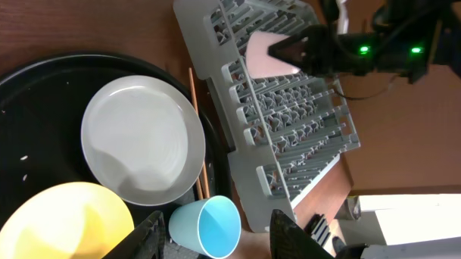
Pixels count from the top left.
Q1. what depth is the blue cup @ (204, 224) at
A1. 0.368 metres

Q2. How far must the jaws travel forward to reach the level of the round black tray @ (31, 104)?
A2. 0.192 metres

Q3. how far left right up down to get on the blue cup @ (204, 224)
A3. 0.022 metres left; 0.208 metres down

